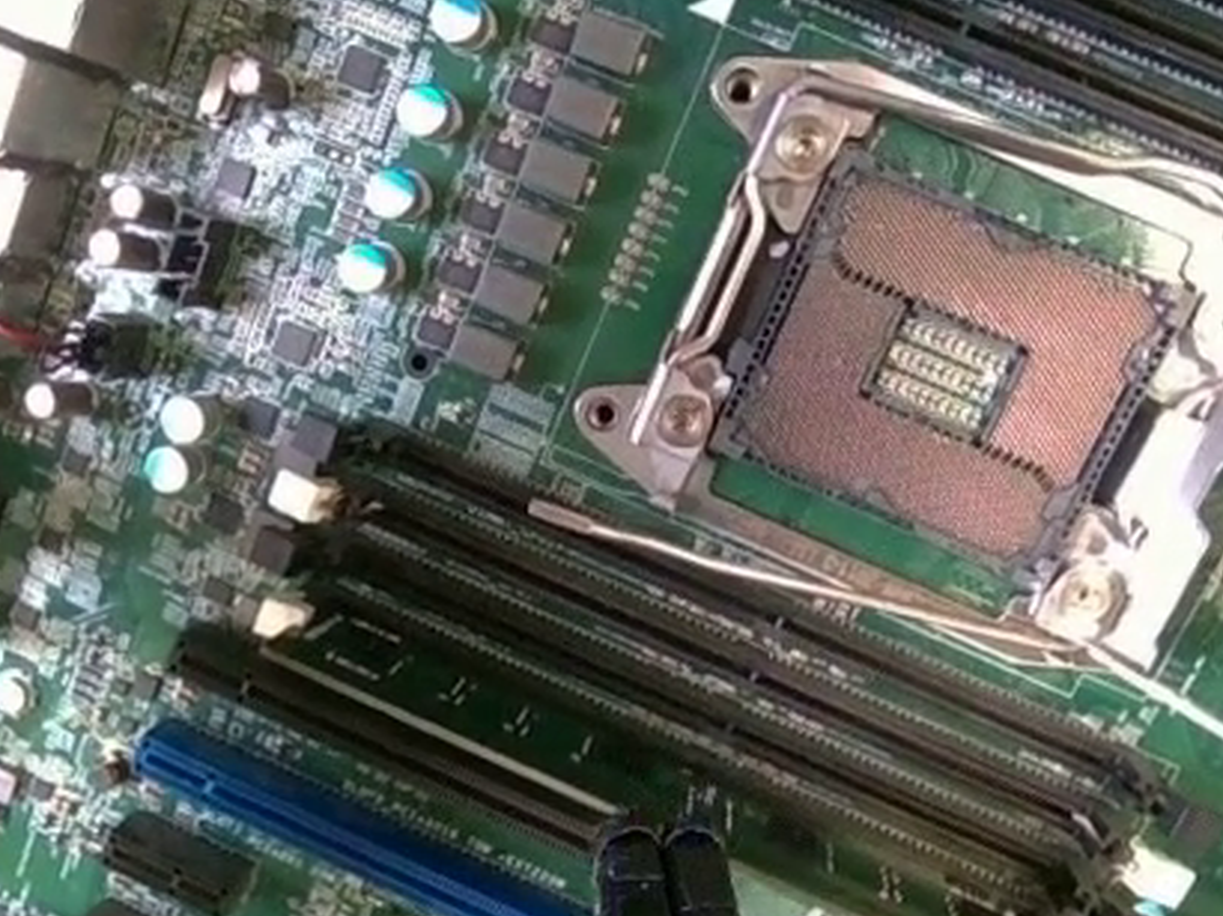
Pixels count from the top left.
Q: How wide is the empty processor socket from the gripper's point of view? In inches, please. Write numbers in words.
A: two inches
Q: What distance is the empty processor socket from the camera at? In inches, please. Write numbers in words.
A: seven inches
